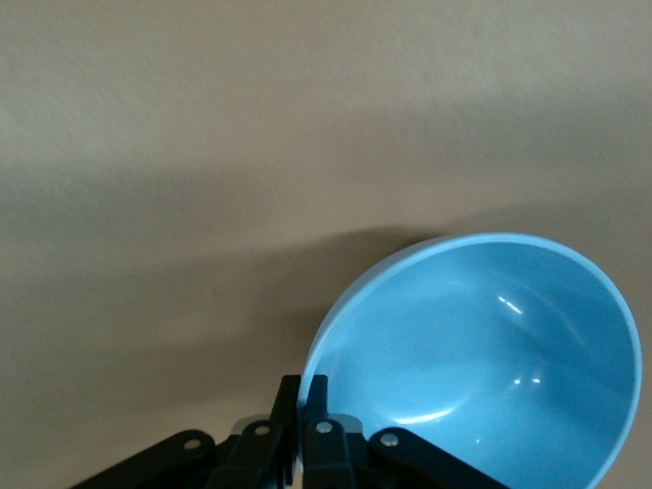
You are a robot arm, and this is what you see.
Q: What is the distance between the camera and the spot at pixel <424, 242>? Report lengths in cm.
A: 14.9
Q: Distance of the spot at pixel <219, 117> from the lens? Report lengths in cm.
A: 16.6
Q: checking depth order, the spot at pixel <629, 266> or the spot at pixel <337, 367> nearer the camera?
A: spot at pixel <337, 367>
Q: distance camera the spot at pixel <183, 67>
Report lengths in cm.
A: 16.0
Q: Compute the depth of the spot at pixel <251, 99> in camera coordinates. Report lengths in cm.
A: 16.5
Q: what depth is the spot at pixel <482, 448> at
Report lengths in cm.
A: 17.6
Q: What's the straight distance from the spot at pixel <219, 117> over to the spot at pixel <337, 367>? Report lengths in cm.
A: 11.8
